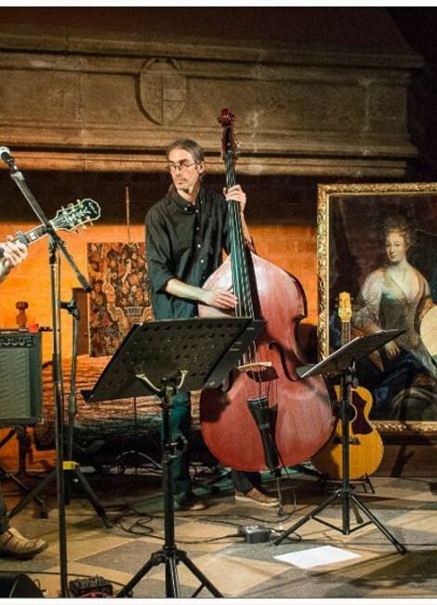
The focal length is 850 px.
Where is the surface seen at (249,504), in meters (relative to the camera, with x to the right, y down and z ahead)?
(0.18, 1.19, 4.98)

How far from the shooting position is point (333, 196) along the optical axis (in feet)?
18.6

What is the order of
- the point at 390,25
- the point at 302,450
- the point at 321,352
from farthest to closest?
the point at 390,25 → the point at 321,352 → the point at 302,450

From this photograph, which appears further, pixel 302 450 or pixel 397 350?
pixel 397 350

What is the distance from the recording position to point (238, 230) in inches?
177

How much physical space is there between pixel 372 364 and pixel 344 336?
0.56 metres

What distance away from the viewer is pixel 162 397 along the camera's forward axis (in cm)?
322

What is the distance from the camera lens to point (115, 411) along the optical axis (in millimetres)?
6270

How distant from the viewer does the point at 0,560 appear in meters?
4.03

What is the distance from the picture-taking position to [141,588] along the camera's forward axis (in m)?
3.51

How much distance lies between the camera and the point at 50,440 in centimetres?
600

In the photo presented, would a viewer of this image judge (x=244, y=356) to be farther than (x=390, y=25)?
No

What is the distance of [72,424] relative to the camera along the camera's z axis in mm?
4613

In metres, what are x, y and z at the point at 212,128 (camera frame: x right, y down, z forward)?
(-0.05, -1.30, 6.32)

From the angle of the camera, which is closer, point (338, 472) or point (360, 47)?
point (338, 472)

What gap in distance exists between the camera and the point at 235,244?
4445 mm

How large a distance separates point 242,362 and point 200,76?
2811 millimetres

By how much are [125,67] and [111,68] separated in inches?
4.0

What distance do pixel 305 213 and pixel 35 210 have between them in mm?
3604

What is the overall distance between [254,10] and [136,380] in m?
4.25

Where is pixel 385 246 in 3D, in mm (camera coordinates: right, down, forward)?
(1115, -376, 5648)

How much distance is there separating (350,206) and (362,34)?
1.68 meters

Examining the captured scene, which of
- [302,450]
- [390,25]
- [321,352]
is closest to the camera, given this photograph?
[302,450]
